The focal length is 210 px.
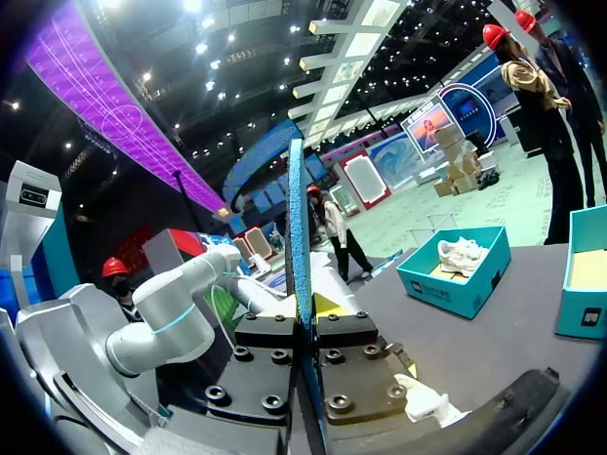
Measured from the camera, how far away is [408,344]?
51.2cm

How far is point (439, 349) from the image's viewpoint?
408 mm

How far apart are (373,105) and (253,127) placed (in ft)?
16.587

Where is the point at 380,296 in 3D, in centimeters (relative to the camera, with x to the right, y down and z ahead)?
(36.6, 33.3, 90.8)

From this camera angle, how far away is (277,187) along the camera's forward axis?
25.236ft

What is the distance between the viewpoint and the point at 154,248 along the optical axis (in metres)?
4.467

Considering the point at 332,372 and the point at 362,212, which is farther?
the point at 362,212

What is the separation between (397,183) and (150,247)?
8606mm

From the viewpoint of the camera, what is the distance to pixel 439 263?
794 mm

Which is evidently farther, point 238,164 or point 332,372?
point 238,164

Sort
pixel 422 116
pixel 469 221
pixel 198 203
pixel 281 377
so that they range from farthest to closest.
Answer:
pixel 198 203
pixel 422 116
pixel 469 221
pixel 281 377

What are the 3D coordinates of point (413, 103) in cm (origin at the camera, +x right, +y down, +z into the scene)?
(484.2, -539.7, 698.0)

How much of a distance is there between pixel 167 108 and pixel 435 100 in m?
8.718

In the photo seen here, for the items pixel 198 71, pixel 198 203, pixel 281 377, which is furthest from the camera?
pixel 198 203

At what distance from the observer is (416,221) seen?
12.572 ft

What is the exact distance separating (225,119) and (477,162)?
7.478 m

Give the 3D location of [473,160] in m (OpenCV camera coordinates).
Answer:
(3.476, -1.324, 2.988)

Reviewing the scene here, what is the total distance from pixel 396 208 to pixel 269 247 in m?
4.738

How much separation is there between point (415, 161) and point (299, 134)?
4678mm

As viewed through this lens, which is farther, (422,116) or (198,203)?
(198,203)

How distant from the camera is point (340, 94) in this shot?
688.5cm

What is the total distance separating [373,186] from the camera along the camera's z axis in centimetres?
760.9

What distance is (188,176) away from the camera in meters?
7.012
